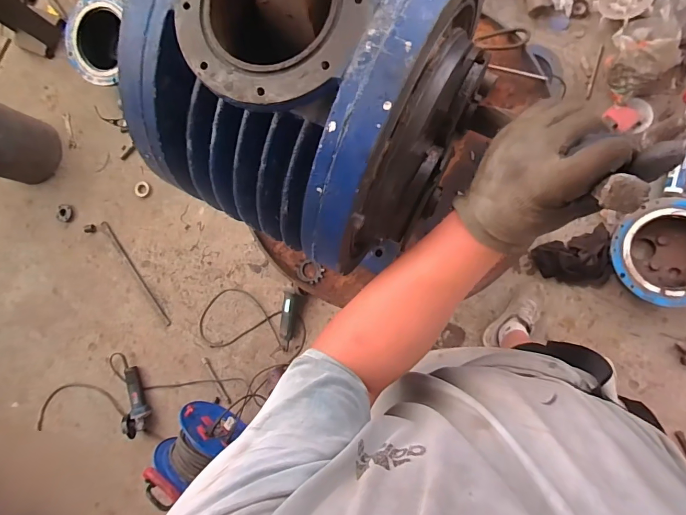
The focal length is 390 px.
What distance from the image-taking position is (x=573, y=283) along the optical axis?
1.404 m

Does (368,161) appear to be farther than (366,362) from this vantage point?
No

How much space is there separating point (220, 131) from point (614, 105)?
154.8 centimetres

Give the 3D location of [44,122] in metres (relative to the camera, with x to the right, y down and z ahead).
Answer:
(-1.285, -0.581, 1.671)

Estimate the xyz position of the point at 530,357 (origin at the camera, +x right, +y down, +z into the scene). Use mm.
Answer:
(234, 124, 489)

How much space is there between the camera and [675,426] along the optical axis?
1354mm

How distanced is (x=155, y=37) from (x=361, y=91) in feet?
0.670

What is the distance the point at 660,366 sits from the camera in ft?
4.504

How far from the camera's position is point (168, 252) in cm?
171.7

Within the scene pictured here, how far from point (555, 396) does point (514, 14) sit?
5.349 ft

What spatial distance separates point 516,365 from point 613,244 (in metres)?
1.142

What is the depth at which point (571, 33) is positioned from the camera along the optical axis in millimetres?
1490

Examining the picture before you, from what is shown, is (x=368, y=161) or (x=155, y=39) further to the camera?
(x=155, y=39)

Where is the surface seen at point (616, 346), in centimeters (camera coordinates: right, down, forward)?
(98.5, 32.1, 141.7)

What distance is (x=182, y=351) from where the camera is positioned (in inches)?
68.08

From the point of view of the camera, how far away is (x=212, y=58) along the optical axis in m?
0.327

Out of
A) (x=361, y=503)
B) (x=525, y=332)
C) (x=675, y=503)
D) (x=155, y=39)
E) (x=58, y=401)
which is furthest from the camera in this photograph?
(x=58, y=401)

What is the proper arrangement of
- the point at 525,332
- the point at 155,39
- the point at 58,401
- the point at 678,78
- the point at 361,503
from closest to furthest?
the point at 361,503, the point at 155,39, the point at 525,332, the point at 678,78, the point at 58,401

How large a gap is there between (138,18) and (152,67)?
0.040 metres

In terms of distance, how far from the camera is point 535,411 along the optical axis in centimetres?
36.6

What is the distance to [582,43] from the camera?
4.873ft

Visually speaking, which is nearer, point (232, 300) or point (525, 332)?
point (525, 332)

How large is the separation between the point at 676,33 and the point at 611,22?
0.731ft
